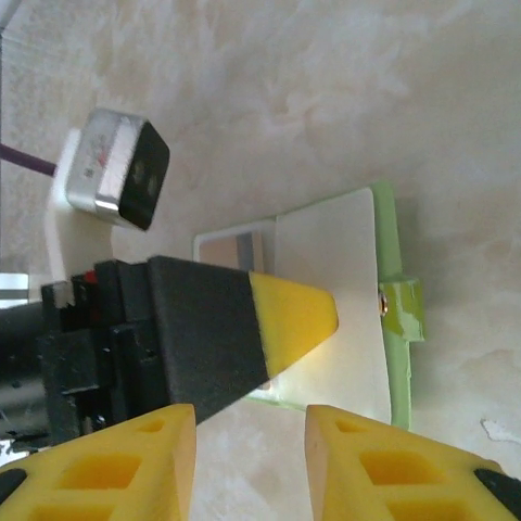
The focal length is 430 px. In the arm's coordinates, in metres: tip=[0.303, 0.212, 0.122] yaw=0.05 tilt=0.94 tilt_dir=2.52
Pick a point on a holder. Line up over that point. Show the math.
Holder: pixel (335, 282)
Where the gripper would land: (454, 368)
Offset right in the picture: about -0.042 m
Offset up in the picture: about 0.035 m
Picture right, in the arm's axes = (cos(yaw), sin(yaw)) = (cos(0.05), sin(0.05)) = (0.999, 0.050)
Picture up, in the arm's axes = (-sin(yaw), cos(yaw)) = (-0.050, 0.999)
Move = offset right * picture right + offset up * picture up = -0.042 * (0.999, 0.050) + 0.035 * (-0.050, 0.999) = (-0.044, 0.033) m
Target = tip + move = (0.303, 0.212) + (-0.044, 0.033) = (0.259, 0.245) m
Length of the move = sqrt((-0.044)^2 + 0.033^2) = 0.055 m
Already lined up (within 0.02 m)? 0.055 >= 0.02, so no
